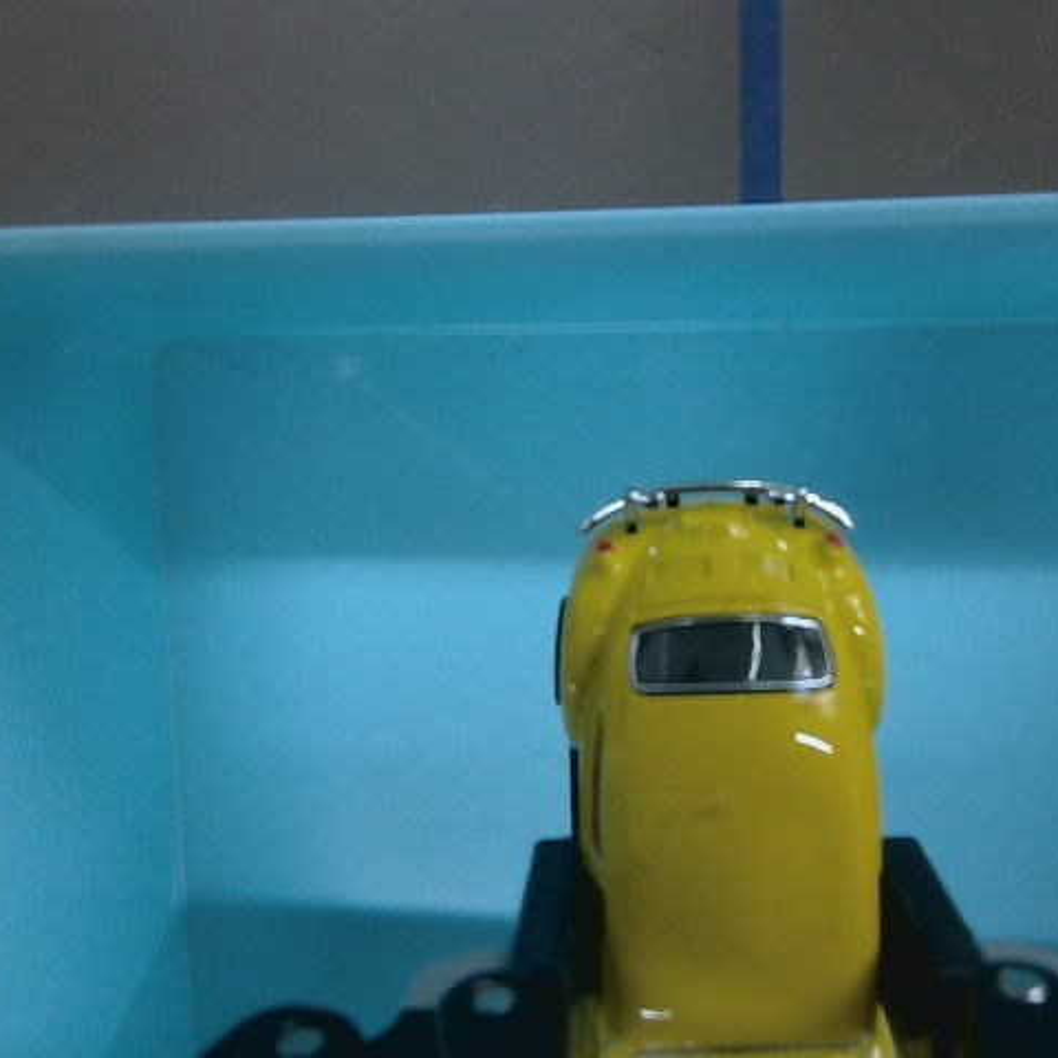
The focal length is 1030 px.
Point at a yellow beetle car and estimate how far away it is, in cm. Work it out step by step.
Location: (721, 671)
Edge pixels: (578, 773), (875, 766)
Size in pixels = √((875 - 578)² + (773 - 766)²) = 297 px
True size ≈ 3.8 cm
Distance = focal length × true size / size in pixels = 1030 × 3.8 / 297 = 13.2 cm
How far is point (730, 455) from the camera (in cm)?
25.3
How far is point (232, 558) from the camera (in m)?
0.276
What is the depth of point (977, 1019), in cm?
10.7
